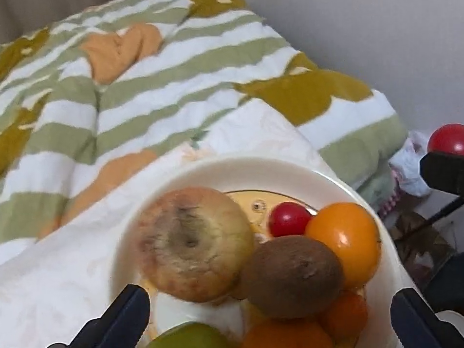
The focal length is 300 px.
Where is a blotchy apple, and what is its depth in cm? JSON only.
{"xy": [196, 245], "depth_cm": 15.6}
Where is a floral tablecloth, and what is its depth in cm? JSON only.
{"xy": [30, 320], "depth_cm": 16.8}
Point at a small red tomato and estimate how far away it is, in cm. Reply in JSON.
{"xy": [288, 218], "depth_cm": 20.7}
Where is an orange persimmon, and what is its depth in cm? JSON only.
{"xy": [344, 242], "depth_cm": 17.3}
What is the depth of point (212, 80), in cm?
57.7
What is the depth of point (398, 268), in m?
0.194
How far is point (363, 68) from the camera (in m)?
0.720
